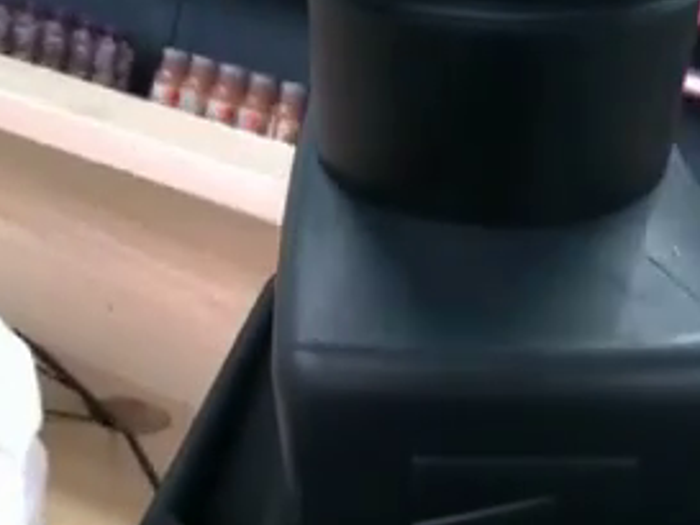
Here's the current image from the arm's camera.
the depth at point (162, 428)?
0.496 metres
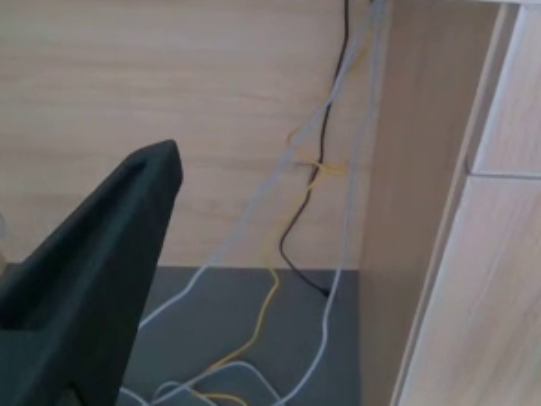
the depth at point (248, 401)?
1.119 metres
